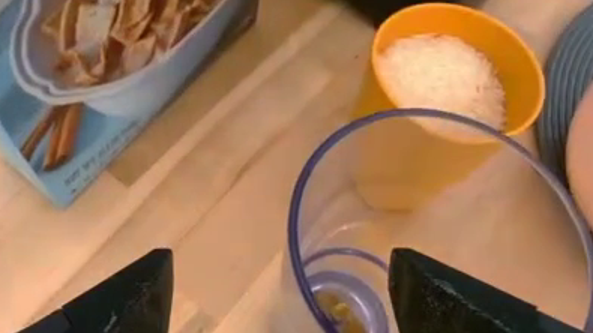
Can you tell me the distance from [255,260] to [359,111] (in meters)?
0.100

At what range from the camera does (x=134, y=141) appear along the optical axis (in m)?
0.295

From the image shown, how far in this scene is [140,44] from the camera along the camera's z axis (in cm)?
23.1

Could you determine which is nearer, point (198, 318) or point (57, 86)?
point (57, 86)

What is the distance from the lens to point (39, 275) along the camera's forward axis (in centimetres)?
24.9

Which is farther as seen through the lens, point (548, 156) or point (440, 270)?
point (548, 156)

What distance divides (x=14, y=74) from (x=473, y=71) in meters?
0.208

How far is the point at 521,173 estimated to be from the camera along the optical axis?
0.159 metres

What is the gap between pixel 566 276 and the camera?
5.86 inches

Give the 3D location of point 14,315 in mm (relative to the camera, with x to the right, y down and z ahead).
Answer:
(-149, 79, 237)

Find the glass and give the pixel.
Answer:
[358,300]

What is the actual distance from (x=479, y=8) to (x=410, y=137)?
28.4 centimetres

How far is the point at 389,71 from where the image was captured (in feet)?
0.802

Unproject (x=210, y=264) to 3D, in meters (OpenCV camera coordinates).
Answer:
(-0.049, 0.056, 0.269)

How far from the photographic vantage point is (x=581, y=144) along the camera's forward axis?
286 millimetres

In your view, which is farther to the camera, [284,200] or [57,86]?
[284,200]

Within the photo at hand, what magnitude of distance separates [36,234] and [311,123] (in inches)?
7.19

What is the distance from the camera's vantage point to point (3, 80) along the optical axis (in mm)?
172
